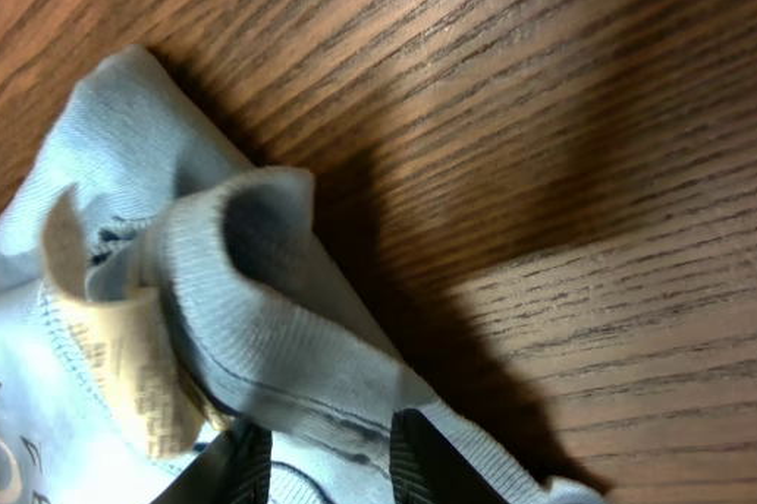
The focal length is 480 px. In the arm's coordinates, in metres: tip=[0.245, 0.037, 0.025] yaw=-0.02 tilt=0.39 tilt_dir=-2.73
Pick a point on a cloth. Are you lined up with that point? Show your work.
Cloth: pixel (41, 413)
Spot straight below the gripper: (344, 394)
Error right in the image ≈ -0.090 m
Error up in the image ≈ -0.035 m
Image right, in the arm's axes = (cos(yaw), sin(yaw)) = (cos(-0.02), sin(-0.02)) = (1.000, -0.020)
Image up, in the arm's axes = (-sin(yaw), cos(yaw)) = (0.020, 1.000)
Move = error right × image right + error up × image up = -0.090 × (1.000, -0.020) + (-0.035) × (0.020, 1.000) = (-0.091, -0.033) m
Target = tip + move = (0.245, 0.037) + (-0.091, -0.033) = (0.154, 0.004) m
Length of the move = √((-0.091)² + (-0.033)²) = 0.097 m
Lined up (within 0.02 m)? 0.097 ≥ 0.02, so no
